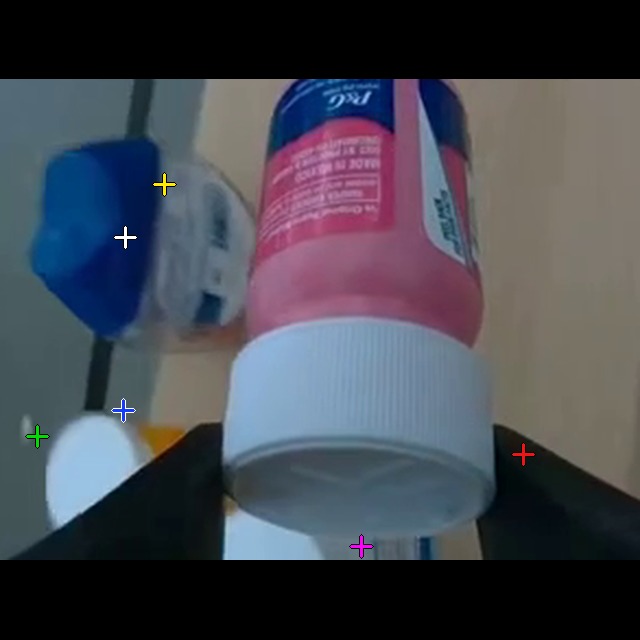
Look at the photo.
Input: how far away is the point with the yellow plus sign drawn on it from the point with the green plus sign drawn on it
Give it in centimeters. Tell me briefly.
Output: Just about 162.3 centimetres.
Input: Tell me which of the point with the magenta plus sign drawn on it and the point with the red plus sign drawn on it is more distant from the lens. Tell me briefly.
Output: I think the point with the magenta plus sign drawn on it.
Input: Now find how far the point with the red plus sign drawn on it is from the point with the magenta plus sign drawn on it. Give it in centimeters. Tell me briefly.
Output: 10.4 centimetres
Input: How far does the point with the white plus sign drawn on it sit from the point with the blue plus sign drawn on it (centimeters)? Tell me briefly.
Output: Looks like 141.4 centimetres.
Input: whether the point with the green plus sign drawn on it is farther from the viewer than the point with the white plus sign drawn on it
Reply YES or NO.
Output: YES.
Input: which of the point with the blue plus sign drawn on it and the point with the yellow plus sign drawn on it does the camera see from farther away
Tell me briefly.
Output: The point with the blue plus sign drawn on it lies farther out.
